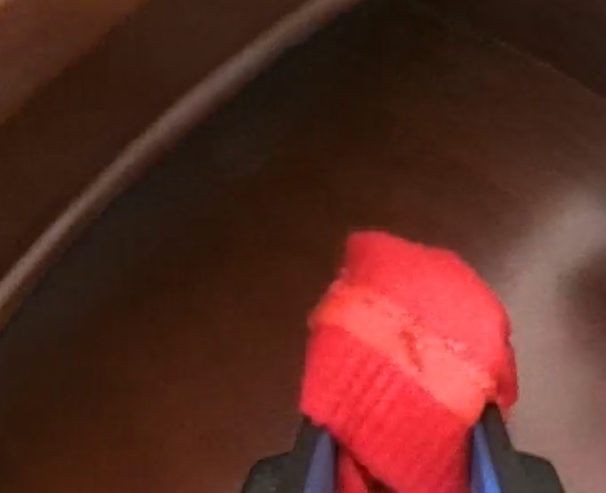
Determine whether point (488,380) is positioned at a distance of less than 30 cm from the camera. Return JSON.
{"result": true}
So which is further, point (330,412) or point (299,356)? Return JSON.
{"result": "point (299,356)"}
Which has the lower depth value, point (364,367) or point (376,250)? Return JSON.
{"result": "point (364,367)"}
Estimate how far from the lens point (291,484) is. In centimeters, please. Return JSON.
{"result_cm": 8.6}
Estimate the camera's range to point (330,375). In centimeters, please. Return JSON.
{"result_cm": 10.5}
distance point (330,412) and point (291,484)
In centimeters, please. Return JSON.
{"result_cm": 1.9}
